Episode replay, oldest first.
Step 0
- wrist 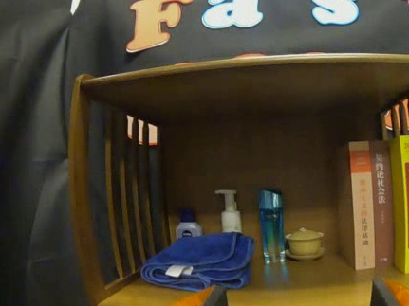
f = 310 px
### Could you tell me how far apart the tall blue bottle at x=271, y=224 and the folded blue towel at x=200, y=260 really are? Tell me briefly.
Around 9.1 inches.

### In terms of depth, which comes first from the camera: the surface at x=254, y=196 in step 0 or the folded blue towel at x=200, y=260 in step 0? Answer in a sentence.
The folded blue towel at x=200, y=260 in step 0 is nearer.

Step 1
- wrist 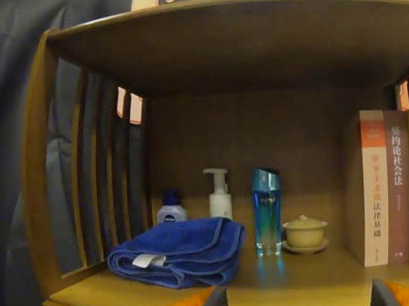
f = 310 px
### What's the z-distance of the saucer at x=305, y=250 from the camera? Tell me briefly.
Roughly 21.7 inches.

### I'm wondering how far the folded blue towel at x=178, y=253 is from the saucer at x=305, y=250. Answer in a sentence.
That's roughly 10.2 inches.

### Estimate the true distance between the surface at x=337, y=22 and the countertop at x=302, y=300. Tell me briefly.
roughly 16.9 inches

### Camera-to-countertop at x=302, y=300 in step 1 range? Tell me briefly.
About 13.5 inches.

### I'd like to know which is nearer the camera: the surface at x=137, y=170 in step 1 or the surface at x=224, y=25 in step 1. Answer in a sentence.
The surface at x=224, y=25 in step 1 is nearer the lens.

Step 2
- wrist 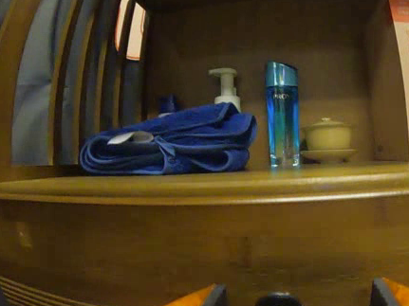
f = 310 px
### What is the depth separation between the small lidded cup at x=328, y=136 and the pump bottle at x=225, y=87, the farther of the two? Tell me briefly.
Something like 4.2 inches.

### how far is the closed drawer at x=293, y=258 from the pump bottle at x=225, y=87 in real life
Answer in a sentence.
My estimate is 18.1 inches.

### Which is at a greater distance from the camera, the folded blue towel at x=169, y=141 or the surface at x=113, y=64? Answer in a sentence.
The surface at x=113, y=64 lies farther out.

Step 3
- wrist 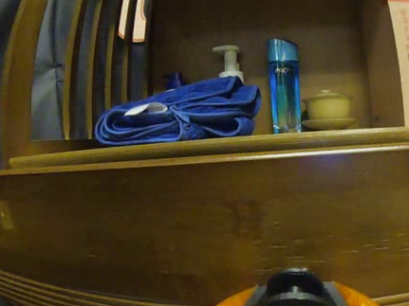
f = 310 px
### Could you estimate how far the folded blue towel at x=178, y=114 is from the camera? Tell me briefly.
Estimated at 14.3 inches.

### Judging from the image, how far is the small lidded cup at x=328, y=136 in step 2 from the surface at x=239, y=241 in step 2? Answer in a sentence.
It comes to 13.8 inches.

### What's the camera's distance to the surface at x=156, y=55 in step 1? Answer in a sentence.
It's about 19.6 inches away.

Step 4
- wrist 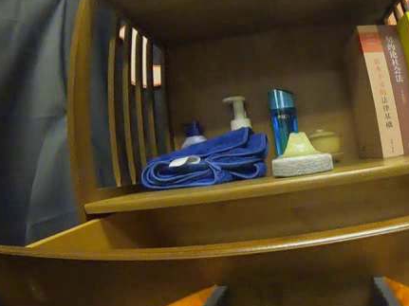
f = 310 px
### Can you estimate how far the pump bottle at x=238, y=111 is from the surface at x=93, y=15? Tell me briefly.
Estimated: 16.4 inches.

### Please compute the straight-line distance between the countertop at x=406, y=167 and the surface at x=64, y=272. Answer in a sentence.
My estimate is 14.1 inches.

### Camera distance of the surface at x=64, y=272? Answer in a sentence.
The depth is 7.6 inches.

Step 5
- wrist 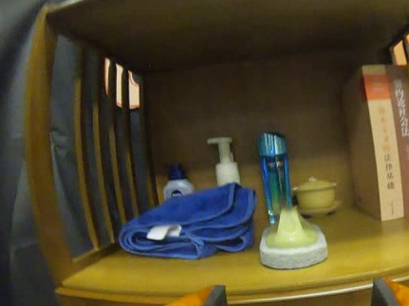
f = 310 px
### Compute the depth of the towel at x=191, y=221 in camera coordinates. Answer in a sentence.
The depth is 17.5 inches.

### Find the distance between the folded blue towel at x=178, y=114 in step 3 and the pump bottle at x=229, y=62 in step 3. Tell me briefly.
Best guess: 11.2 inches.

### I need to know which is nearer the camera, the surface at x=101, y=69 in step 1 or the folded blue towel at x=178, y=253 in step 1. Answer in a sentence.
The folded blue towel at x=178, y=253 in step 1 is nearer.

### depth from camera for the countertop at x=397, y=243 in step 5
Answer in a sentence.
It's 12.4 inches away.

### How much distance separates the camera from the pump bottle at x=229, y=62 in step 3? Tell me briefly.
Somewhere near 23.3 inches.

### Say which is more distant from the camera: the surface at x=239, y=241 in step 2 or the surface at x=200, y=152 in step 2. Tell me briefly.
The surface at x=200, y=152 in step 2.

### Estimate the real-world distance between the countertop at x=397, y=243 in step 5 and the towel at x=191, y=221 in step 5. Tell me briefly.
approx 11.3 inches

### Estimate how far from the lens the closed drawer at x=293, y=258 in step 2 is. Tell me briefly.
7.4 inches or so.

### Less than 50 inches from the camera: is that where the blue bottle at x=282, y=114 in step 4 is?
yep

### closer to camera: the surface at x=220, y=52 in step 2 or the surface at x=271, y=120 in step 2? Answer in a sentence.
The surface at x=271, y=120 in step 2 is nearer the lens.

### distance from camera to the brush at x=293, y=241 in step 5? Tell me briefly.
Close to 12.9 inches.

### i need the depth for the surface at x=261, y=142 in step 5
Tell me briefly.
Roughly 24.4 inches.

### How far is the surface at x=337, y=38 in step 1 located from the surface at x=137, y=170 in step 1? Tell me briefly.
approx 20.7 inches

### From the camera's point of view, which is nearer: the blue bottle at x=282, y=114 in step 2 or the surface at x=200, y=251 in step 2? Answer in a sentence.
The closer one is the surface at x=200, y=251 in step 2.

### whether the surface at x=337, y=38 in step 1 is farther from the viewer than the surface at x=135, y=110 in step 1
nope

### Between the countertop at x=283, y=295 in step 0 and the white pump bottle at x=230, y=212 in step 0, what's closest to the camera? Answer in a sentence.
The countertop is closer.

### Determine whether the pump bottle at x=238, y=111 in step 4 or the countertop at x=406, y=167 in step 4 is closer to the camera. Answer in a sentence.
The countertop is nearer the lens.

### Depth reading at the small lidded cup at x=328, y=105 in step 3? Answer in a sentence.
That's 19.1 inches.

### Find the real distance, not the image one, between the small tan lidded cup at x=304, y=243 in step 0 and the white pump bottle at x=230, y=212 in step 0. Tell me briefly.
Estimated: 8.1 inches.

